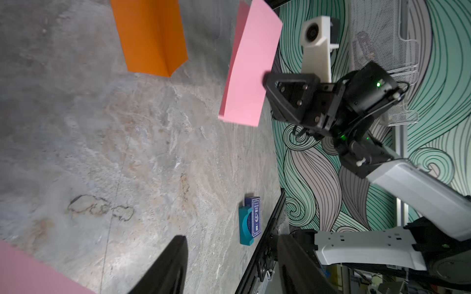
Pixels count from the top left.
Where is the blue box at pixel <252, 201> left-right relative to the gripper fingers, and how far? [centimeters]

right by 5.1 centimetres

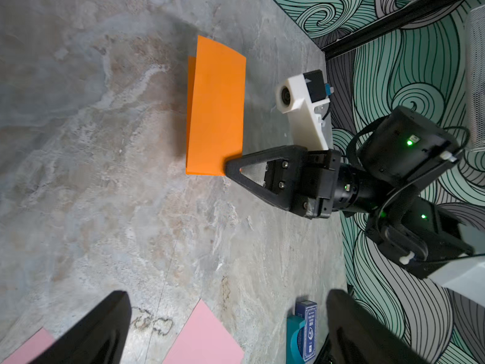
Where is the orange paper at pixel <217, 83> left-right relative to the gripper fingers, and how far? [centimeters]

left by 1.0 centimetres

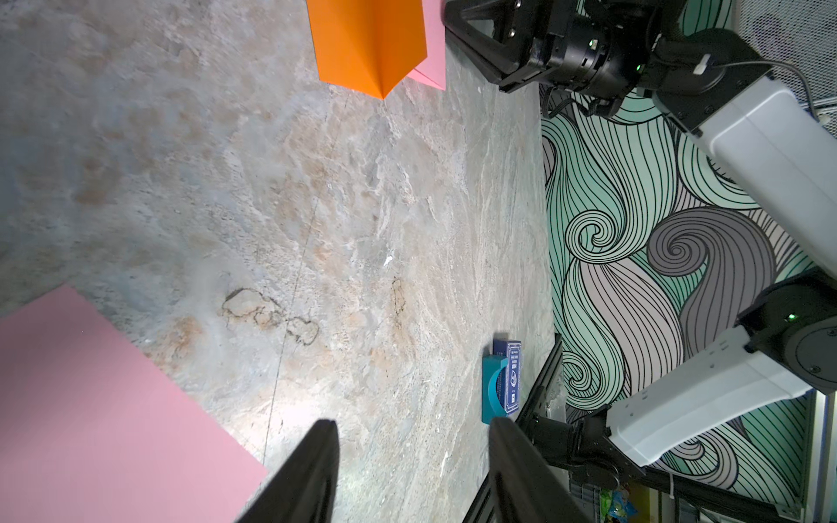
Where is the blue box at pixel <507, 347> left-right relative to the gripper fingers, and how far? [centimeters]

right by 12.5 centimetres

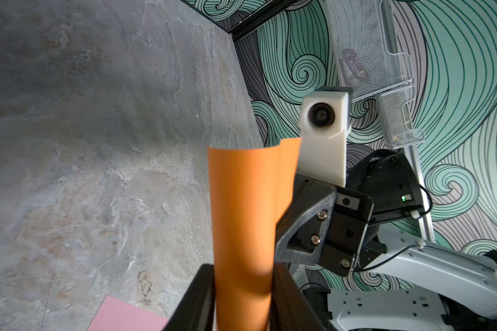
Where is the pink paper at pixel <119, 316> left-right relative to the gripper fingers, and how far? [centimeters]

left by 13.7 centimetres

